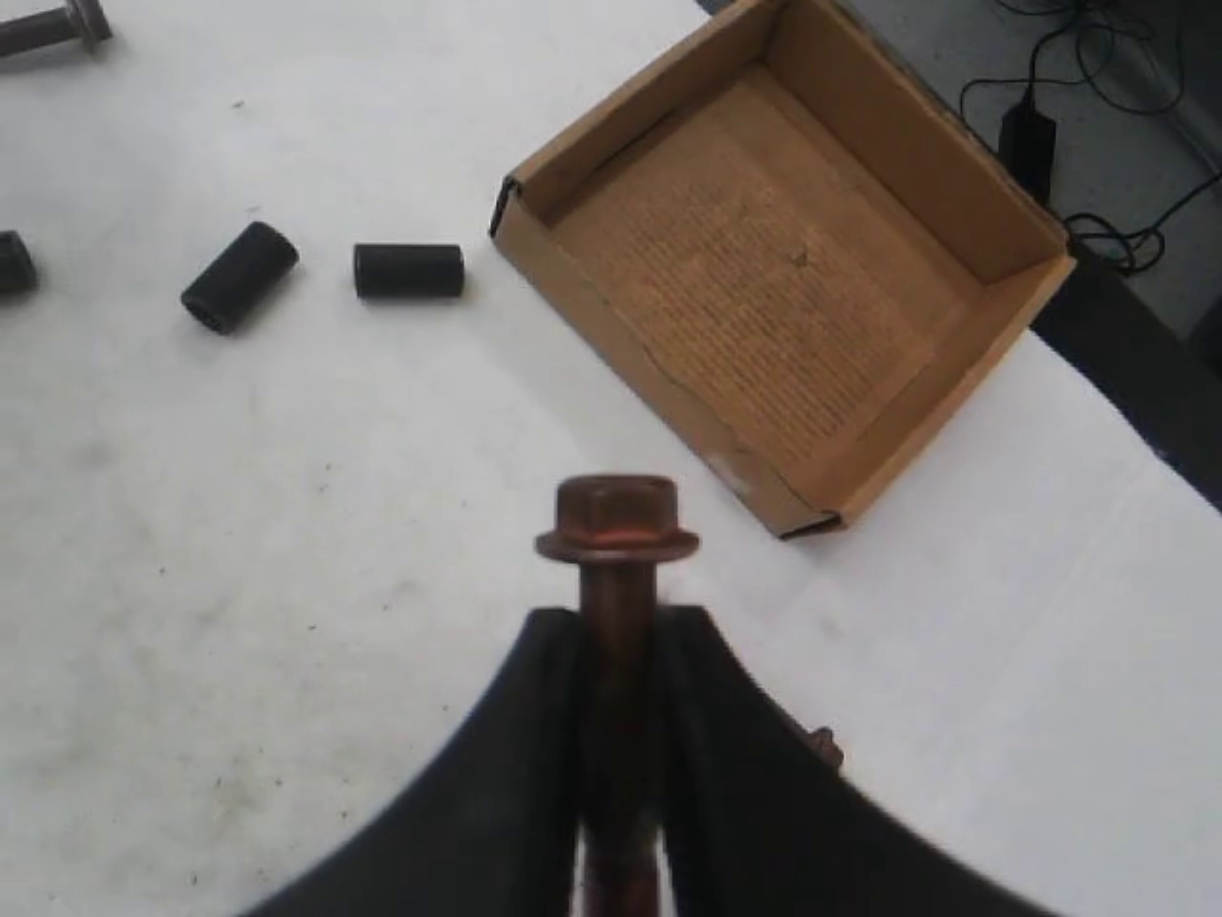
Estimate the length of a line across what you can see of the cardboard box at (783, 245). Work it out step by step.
True size ~ 15.5 cm
Endpoints: (623, 84), (952, 414)
Size in pixels = sqrt((952 - 623)**2 + (414 - 84)**2) = 466 px
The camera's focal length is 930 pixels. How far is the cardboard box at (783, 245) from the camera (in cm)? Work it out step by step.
Distance = focal length * true size / size in pixels = 930 * 15.5 / 466 = 30.9 cm
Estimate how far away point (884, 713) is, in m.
0.32
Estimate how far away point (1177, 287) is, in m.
1.43
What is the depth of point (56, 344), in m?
0.28
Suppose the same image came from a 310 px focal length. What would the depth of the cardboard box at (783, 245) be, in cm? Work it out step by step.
Distance = focal length * true size / size in pixels = 310 * 15.5 / 466 = 10.3 cm
